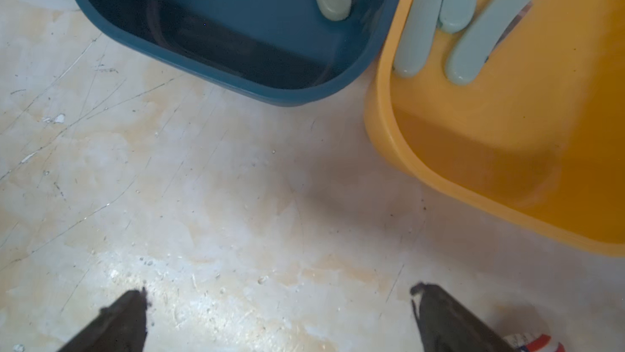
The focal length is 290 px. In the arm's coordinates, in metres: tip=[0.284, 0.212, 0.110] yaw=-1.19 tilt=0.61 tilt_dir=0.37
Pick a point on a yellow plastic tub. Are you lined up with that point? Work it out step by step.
Yellow plastic tub: at (552, 143)
Spot straight below the gripper: (278, 253)
Gap right in the image ≈ 0.190 m
Gap up in the image ≈ 0.071 m
Image right, in the arm's axes = (cos(yaw), sin(yaw)) = (cos(-1.19), sin(-1.19)) = (0.372, -0.928)
Image up, in the arm's axes = (-sin(yaw), cos(yaw)) = (0.928, 0.372)
Move = gap right × image right + gap up × image up = 0.190 × (0.372, -0.928) + 0.071 × (0.928, 0.372) = (0.137, -0.150) m
Goal = tip + move = (0.284, 0.212) + (0.137, -0.150) = (0.421, 0.062) m
Length of the move = √(0.137² + (-0.150)²) = 0.203 m
Lined up (within 0.02 m)? 0.203 ≥ 0.02, so no
